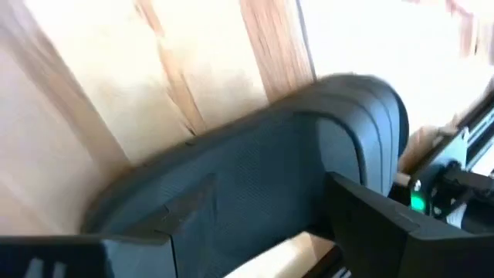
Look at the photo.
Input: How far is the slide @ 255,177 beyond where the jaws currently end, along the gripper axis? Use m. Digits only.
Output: 0.020
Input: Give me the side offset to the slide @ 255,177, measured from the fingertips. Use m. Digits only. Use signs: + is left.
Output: 0.009
